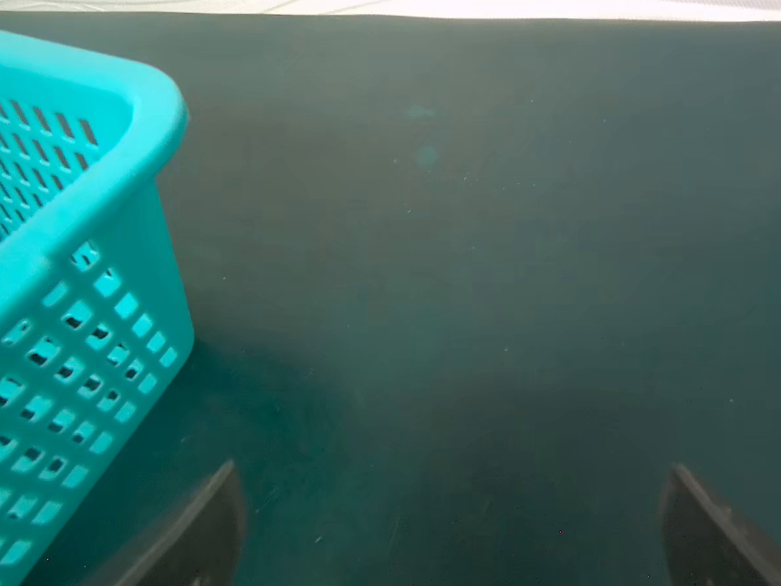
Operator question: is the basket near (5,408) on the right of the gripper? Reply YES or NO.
NO
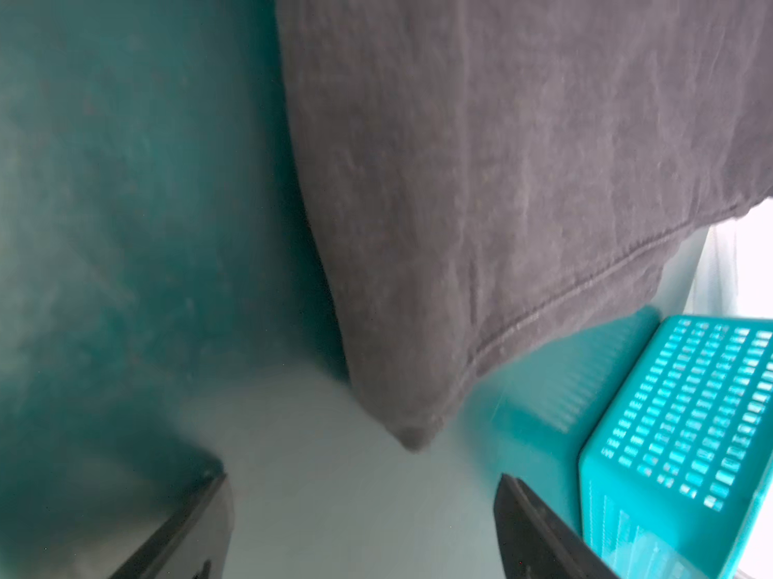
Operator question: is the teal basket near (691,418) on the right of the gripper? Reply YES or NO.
YES
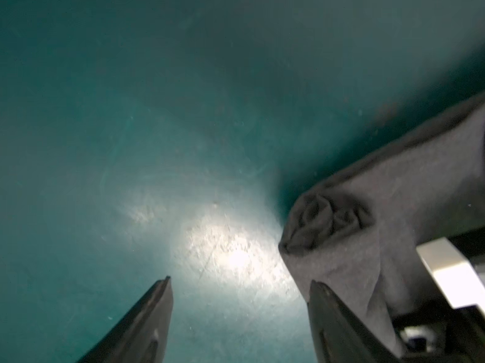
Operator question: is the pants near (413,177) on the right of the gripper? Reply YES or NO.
YES
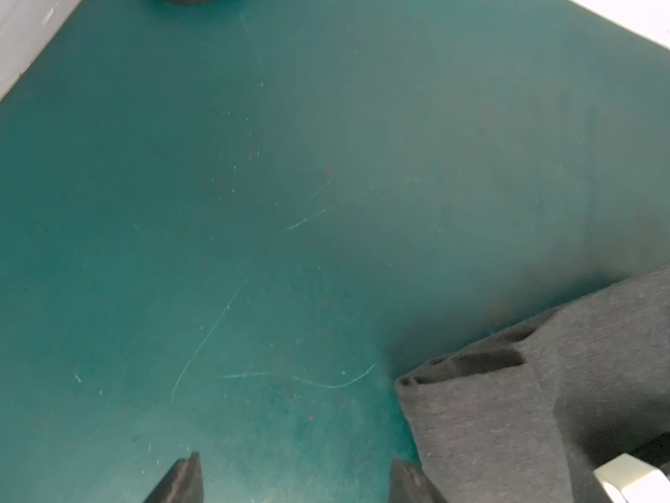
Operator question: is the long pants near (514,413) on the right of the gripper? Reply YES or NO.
YES
